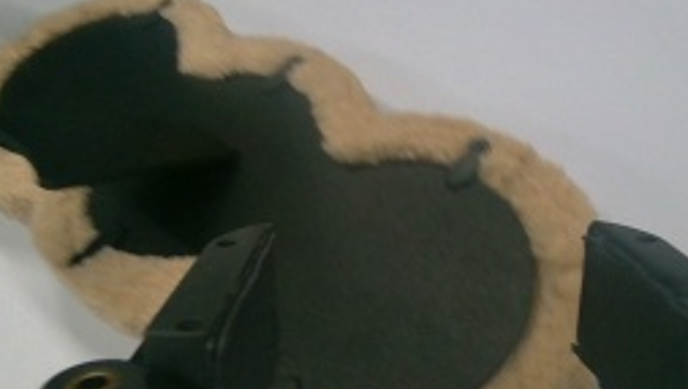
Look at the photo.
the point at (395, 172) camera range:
20 cm
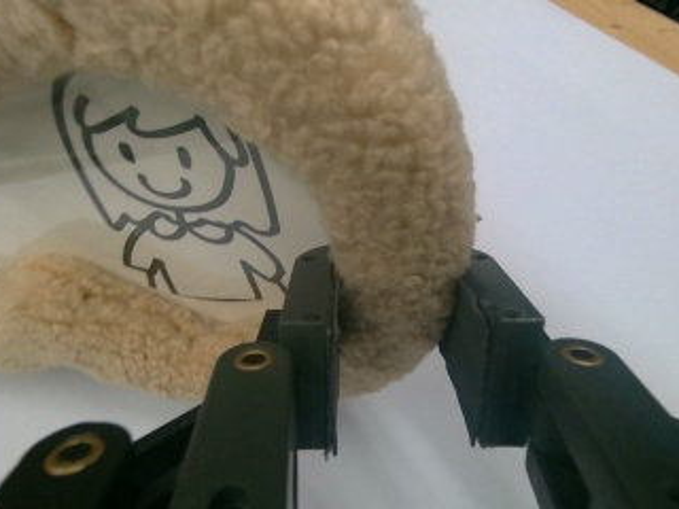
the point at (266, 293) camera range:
14 cm
